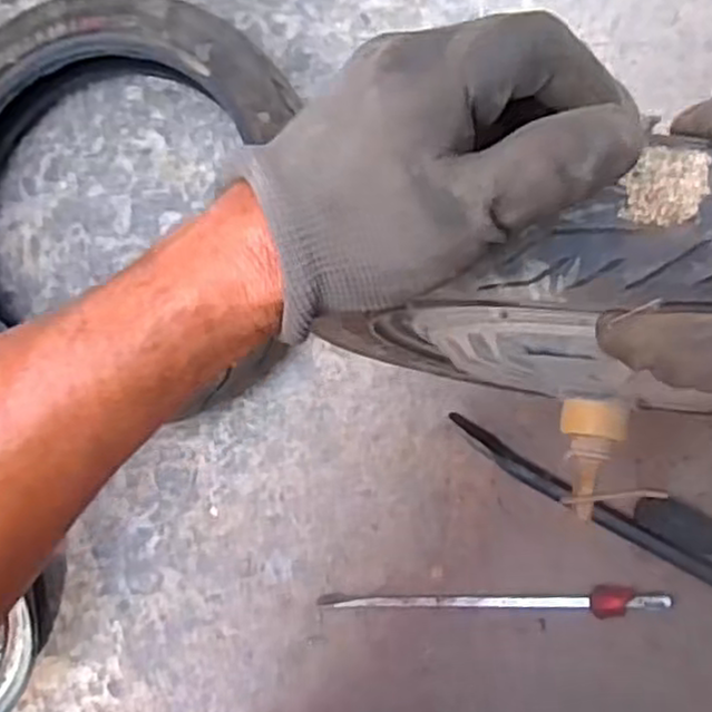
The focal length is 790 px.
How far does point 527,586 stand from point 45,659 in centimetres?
41.3

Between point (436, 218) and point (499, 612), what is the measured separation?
427mm

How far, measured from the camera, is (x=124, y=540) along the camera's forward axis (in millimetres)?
678

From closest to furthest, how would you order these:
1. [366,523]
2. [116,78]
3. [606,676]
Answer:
[606,676], [366,523], [116,78]

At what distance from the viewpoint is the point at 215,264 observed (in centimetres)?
26.1

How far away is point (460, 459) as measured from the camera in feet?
2.036

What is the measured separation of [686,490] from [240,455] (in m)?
0.361

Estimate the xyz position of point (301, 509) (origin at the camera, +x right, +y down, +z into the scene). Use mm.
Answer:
(-44, 129, 652)

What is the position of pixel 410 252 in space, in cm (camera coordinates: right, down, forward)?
(1.8, -3.0, 25.0)

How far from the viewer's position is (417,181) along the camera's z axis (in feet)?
0.806

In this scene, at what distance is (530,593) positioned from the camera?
0.584 m

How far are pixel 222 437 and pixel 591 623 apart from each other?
0.335 m

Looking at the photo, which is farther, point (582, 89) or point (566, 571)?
point (566, 571)

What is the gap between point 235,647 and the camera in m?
0.640

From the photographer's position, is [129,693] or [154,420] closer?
[154,420]

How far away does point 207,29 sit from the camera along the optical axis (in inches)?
26.46

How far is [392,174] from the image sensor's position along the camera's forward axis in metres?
0.247

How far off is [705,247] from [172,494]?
0.519 metres

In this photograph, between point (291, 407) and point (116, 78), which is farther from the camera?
point (116, 78)

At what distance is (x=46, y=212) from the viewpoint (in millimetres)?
757

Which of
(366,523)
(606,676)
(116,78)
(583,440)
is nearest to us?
(583,440)

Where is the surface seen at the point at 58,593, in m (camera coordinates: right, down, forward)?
(-0.248, 0.203, 0.682)
